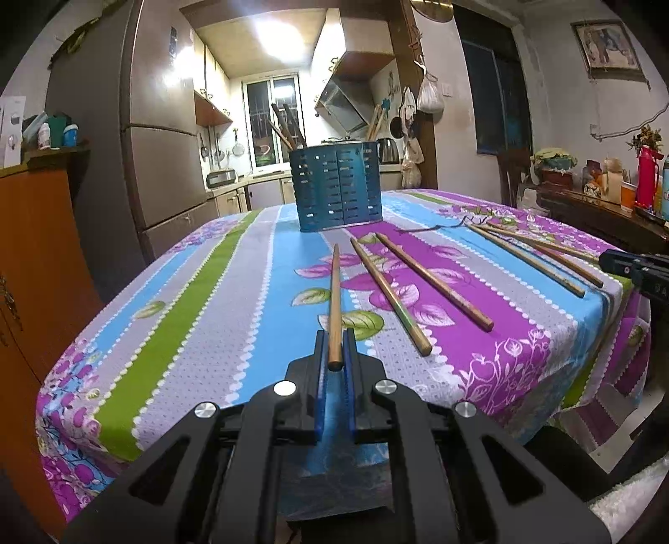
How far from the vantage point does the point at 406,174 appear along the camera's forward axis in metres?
1.529

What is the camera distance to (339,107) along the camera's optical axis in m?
2.222

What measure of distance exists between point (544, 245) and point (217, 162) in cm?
361.5

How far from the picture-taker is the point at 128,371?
0.457ft

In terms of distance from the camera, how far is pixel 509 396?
11.7cm

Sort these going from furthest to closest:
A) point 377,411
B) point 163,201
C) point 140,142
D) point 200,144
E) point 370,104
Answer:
point 200,144
point 370,104
point 163,201
point 140,142
point 377,411

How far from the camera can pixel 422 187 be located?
153.0 centimetres

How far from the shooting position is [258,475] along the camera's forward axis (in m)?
0.039

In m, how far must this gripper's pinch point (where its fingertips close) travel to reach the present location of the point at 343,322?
0.052

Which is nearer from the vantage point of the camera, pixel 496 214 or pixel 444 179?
pixel 496 214

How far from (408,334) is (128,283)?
936 millimetres

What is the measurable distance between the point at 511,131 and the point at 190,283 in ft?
7.678

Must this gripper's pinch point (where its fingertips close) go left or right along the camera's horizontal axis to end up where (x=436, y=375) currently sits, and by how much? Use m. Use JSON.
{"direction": "right", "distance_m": 0.054}

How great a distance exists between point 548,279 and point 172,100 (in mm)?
1264

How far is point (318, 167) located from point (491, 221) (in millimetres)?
307

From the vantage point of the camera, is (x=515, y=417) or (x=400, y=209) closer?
(x=515, y=417)

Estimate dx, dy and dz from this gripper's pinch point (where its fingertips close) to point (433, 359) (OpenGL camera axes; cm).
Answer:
(5.6, -1.2, -0.3)

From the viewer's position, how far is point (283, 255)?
333mm

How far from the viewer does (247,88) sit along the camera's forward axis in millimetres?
2730

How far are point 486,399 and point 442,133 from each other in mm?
1643

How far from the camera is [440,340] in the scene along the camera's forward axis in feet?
0.486

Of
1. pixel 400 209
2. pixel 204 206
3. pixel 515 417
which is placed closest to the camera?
pixel 515 417

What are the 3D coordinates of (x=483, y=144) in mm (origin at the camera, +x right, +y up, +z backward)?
(1043, 935, -1427)

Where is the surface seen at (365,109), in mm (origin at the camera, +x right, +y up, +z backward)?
(267, 1528, -1976)

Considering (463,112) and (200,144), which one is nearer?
(463,112)

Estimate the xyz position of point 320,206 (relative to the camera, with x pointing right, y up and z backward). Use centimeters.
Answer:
(-2.5, 11.4, -40.9)

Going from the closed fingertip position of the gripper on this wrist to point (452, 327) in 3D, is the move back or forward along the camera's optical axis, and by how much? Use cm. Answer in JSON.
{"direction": "forward", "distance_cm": 2.7}
